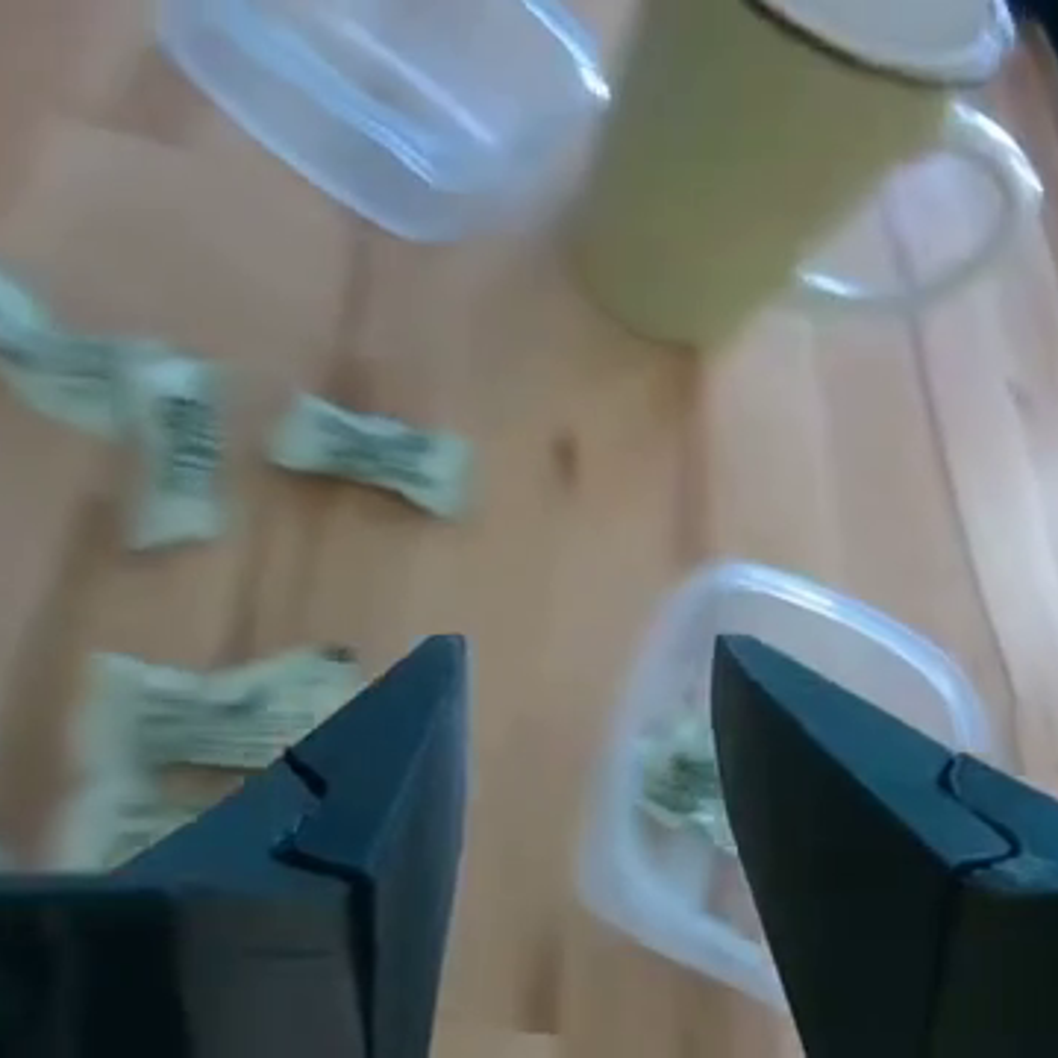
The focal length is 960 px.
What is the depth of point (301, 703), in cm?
22.1
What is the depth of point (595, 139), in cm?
29.8
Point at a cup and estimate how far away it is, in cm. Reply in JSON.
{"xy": [783, 98], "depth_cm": 23.8}
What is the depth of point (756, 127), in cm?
24.7
